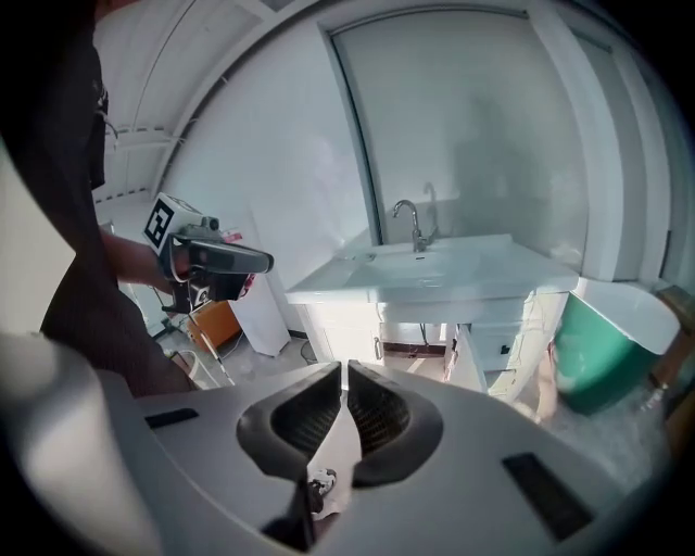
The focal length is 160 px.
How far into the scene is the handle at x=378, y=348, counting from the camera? 586 millimeters
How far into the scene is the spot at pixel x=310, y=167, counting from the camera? 850 millimeters
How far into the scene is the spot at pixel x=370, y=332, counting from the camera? 575 millimeters
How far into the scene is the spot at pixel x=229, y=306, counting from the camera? 1538 millimeters
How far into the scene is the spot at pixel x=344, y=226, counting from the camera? 925 millimeters
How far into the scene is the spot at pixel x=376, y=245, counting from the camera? 961 millimeters
